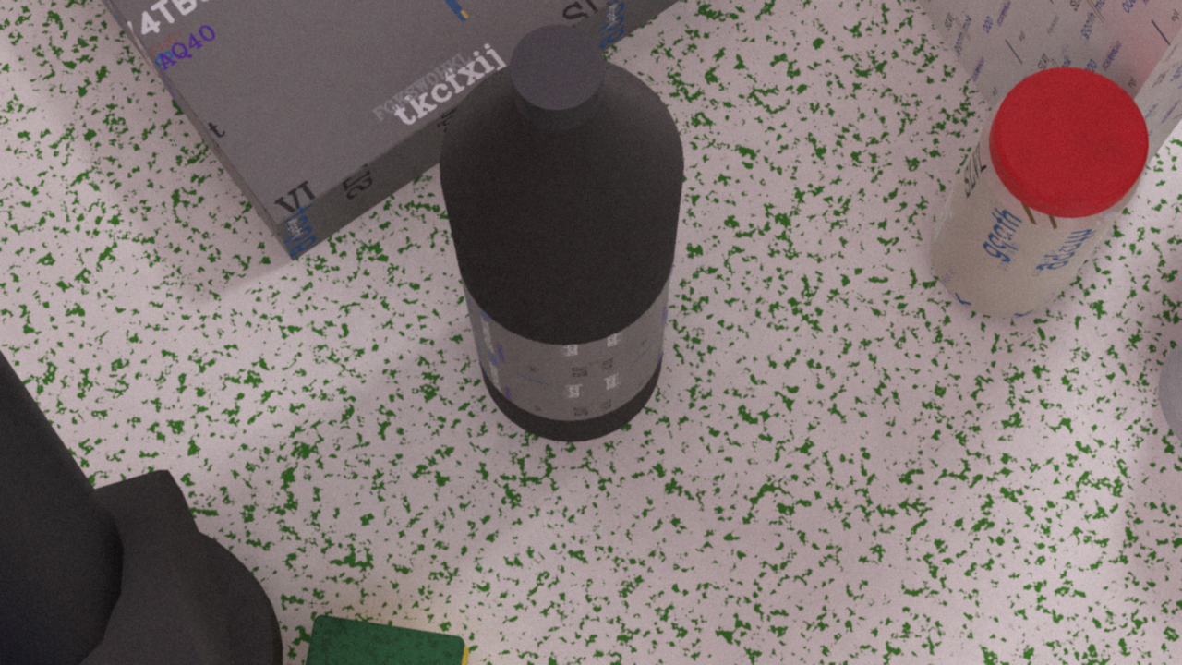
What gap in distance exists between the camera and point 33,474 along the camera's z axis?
0.577 m

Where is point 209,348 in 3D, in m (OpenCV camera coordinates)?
(-0.184, 0.008, 0.870)

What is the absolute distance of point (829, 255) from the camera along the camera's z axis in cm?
88.3

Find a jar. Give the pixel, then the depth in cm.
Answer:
(1039, 190), 73.8 cm

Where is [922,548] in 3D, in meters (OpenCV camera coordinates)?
(0.155, 0.100, 0.839)

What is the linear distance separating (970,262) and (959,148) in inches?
3.77

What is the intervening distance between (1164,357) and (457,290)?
13.50 inches

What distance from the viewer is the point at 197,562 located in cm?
71.9

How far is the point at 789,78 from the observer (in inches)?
35.91

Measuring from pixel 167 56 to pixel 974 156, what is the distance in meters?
0.382

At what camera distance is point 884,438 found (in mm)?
855

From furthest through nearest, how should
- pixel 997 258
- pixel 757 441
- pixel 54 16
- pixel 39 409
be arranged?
pixel 54 16 → pixel 757 441 → pixel 997 258 → pixel 39 409

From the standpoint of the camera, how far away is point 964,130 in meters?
0.903

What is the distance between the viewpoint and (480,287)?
26.88 inches

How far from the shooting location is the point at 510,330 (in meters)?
0.707

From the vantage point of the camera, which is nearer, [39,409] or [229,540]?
[39,409]

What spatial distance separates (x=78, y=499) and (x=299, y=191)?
259mm

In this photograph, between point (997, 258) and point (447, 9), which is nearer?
point (997, 258)
